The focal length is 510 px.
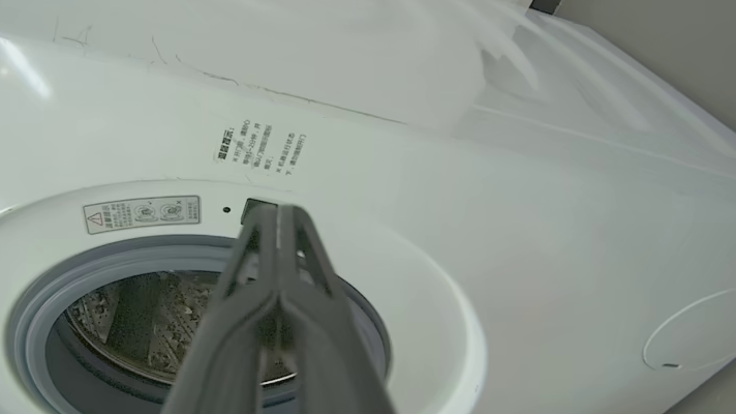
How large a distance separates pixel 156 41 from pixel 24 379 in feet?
1.176

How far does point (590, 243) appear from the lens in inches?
15.28

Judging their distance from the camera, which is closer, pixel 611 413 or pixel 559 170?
pixel 559 170

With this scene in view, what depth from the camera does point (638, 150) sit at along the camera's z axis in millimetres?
414

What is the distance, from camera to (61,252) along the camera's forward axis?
0.343 meters

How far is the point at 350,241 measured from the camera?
378mm

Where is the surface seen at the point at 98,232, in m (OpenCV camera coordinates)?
(-0.191, 0.018, 0.338)

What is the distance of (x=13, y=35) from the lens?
230mm

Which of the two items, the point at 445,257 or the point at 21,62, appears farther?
the point at 445,257

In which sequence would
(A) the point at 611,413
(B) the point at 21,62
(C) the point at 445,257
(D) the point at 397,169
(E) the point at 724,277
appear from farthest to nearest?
(A) the point at 611,413
(E) the point at 724,277
(C) the point at 445,257
(D) the point at 397,169
(B) the point at 21,62

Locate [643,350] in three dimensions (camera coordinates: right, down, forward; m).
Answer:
(0.232, 0.122, 0.485)

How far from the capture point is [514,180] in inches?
13.41

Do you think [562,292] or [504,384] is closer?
[562,292]

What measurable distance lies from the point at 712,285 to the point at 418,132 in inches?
11.30

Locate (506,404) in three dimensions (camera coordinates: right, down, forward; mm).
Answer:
(127, 185, 513)

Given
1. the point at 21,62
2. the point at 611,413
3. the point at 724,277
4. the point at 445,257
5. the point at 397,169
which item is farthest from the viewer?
the point at 611,413

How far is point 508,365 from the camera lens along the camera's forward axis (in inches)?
18.56

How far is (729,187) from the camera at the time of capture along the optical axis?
1.380 feet

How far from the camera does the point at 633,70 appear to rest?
2.236ft

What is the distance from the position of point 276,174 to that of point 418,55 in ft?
0.598

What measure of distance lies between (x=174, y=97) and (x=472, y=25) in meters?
0.421

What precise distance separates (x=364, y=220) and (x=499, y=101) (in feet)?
0.467

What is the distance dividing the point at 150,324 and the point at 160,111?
50.5 centimetres
